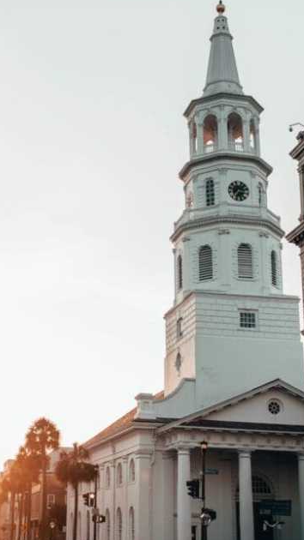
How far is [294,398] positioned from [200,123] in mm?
22557

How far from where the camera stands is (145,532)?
5744 centimetres

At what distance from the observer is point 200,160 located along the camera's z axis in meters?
64.7

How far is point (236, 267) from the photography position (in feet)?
204

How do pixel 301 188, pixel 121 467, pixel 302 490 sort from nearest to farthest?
pixel 301 188 < pixel 302 490 < pixel 121 467

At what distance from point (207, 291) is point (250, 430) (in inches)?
425

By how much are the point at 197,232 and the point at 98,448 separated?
2144cm

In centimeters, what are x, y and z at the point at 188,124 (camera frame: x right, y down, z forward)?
(289, -1155, 6836)

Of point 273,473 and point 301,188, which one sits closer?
point 301,188

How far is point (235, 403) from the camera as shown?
182 ft

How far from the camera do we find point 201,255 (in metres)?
63.3

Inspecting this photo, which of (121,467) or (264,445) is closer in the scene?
(264,445)

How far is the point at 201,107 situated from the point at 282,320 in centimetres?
1732

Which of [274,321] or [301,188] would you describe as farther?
[274,321]

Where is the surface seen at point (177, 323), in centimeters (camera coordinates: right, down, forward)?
(192, 408, 6528)

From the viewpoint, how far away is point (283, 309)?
61.9m

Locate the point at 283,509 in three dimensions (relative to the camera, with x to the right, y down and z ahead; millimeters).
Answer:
(7406, 13489, 48323)

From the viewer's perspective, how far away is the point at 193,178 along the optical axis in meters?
65.5

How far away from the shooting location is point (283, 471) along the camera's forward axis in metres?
59.5

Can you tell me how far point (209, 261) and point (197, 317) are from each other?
183 inches

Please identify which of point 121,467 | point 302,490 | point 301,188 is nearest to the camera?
point 301,188

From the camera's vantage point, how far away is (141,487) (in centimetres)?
5812

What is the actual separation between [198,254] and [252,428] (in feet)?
47.1
